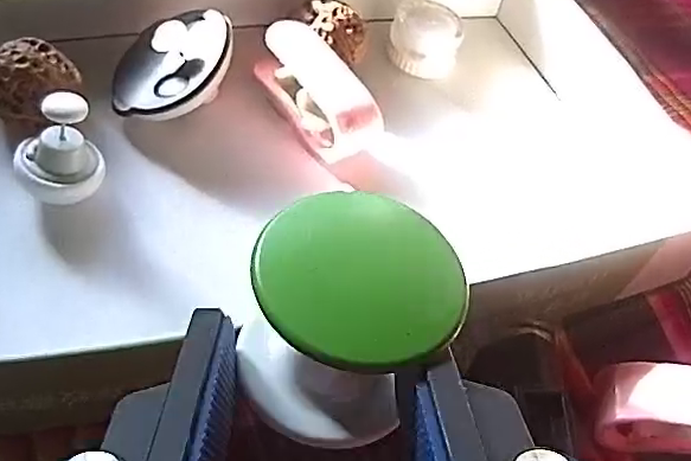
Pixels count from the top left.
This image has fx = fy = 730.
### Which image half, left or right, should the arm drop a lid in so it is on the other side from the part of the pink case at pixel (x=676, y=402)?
left

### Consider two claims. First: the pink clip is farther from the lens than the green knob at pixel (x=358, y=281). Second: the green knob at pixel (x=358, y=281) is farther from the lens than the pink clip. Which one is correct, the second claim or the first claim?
the first claim

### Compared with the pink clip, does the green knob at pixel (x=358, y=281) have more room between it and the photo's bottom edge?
no

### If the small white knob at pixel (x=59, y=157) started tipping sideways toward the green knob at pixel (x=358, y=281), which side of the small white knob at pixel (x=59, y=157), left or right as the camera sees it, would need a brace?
right

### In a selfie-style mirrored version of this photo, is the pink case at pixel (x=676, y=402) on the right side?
no

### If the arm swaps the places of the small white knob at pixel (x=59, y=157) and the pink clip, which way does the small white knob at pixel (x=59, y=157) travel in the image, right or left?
right

